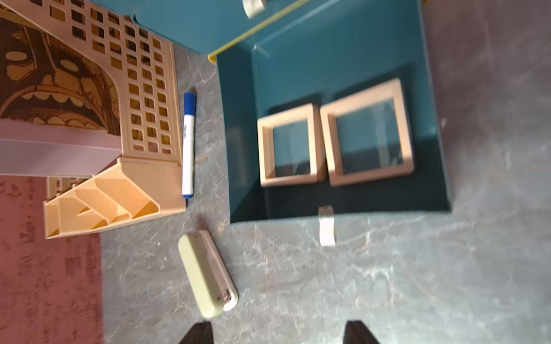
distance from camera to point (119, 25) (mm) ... 376
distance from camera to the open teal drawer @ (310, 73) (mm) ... 278
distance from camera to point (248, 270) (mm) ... 320
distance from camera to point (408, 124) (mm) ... 210
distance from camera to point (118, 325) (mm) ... 508
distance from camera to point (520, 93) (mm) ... 186
